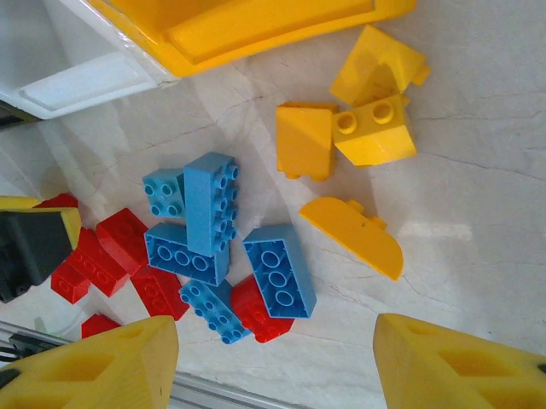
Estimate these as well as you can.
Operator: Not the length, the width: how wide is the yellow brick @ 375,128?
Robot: Roughly 3.2 cm.
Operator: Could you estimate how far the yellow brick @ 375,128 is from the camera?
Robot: About 14.6 cm from the camera.
